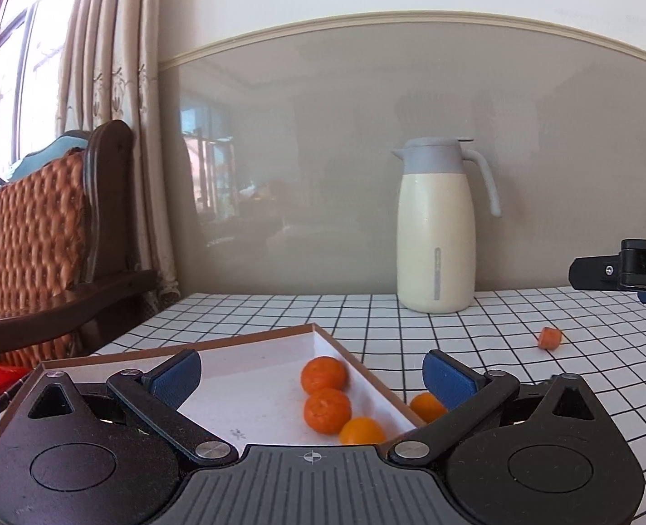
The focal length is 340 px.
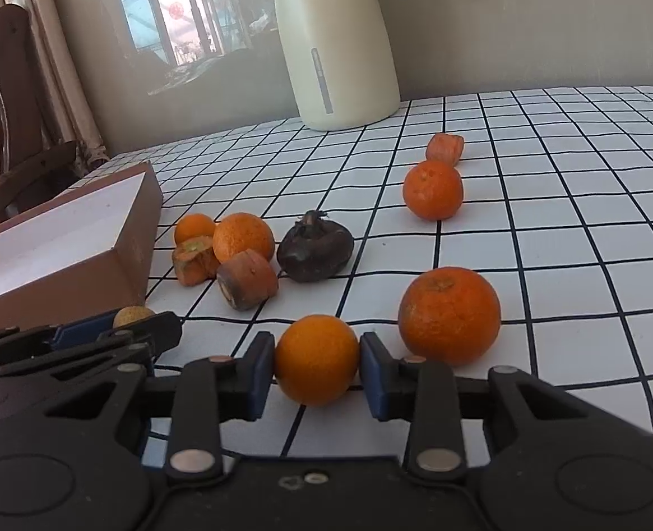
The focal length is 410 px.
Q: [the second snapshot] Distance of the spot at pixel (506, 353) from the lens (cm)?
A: ~16.2 cm
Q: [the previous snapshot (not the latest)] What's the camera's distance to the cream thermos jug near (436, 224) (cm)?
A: ~47.7 cm
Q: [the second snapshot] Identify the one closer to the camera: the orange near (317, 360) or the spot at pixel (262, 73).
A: The orange near (317, 360)
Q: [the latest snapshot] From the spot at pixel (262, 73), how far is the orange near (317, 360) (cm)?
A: ~58.6 cm
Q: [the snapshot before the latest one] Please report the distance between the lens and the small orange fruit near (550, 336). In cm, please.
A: ~33.5 cm
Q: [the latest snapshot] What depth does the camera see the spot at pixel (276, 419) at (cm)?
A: ~16.4 cm
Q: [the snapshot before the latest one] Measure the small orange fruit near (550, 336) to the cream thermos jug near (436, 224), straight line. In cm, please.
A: ~22.9 cm
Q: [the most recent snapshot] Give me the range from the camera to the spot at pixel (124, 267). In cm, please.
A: ~24.1 cm
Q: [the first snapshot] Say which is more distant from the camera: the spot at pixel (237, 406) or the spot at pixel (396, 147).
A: The spot at pixel (396, 147)
